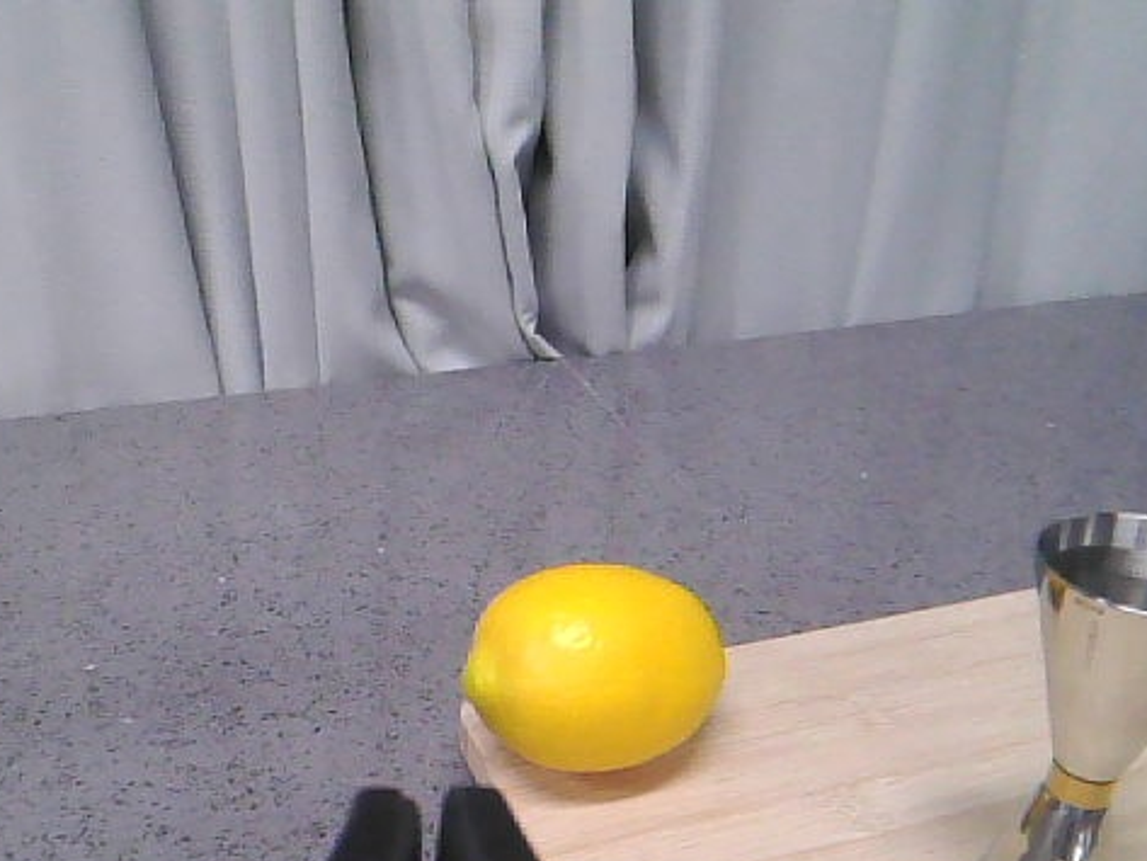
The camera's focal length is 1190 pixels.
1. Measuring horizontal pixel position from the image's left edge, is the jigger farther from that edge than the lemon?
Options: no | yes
yes
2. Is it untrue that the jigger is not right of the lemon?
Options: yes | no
yes
